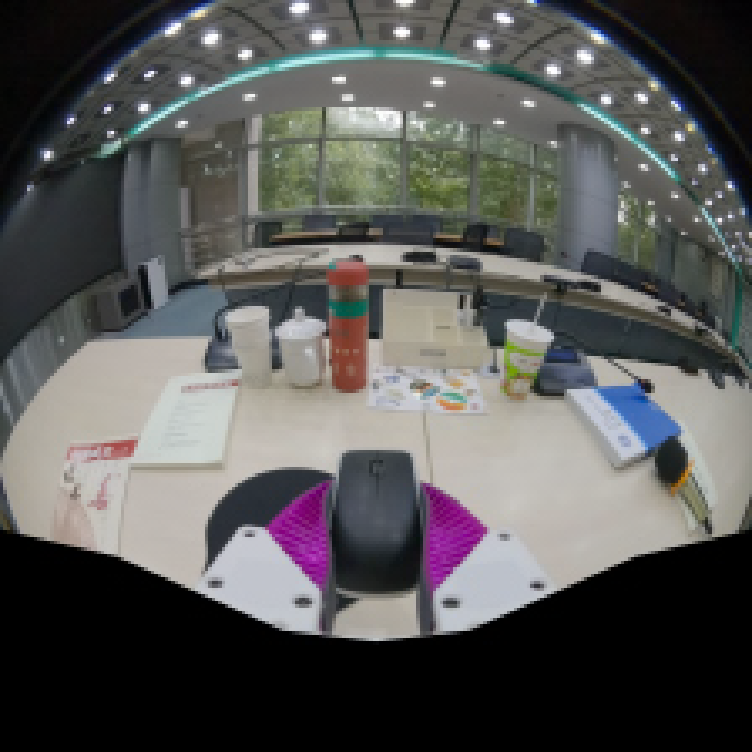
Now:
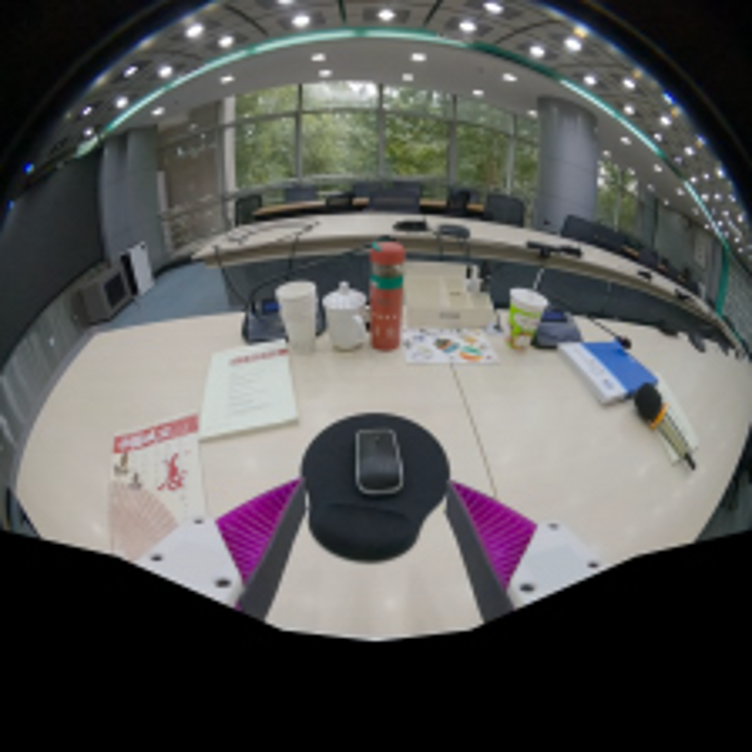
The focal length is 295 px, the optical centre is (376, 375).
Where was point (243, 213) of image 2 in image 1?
[262, 237]
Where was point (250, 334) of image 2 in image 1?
[209, 360]
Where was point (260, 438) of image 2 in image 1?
[181, 476]
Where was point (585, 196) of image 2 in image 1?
[605, 229]
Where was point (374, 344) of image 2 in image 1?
[335, 383]
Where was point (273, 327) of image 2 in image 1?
[229, 355]
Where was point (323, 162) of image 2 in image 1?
[350, 193]
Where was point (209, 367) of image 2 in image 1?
[164, 391]
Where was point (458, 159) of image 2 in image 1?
[481, 195]
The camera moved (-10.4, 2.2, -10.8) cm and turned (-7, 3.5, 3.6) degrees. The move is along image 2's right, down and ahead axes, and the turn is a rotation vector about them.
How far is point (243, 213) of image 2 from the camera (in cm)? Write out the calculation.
Same point in image 1: (262, 237)
Lens distortion: too large to triangulate
Depth by eye ≈ 358.8 cm
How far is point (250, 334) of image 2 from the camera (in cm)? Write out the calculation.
Same point in image 1: (209, 360)
Lens distortion: too large to triangulate
Depth by eye ≈ 64.9 cm
